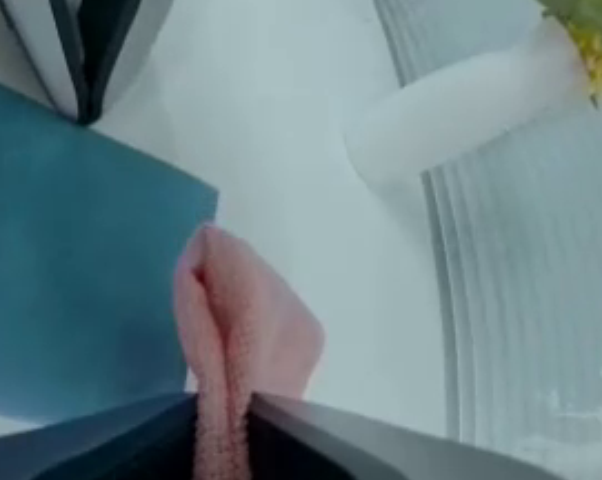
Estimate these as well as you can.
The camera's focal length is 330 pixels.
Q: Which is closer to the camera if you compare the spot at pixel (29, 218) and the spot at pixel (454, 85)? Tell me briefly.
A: Going with the spot at pixel (29, 218).
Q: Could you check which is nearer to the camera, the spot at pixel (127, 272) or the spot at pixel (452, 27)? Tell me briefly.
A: The spot at pixel (127, 272) is nearer the lens.
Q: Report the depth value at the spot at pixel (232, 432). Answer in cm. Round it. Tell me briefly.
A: That's 10 cm.
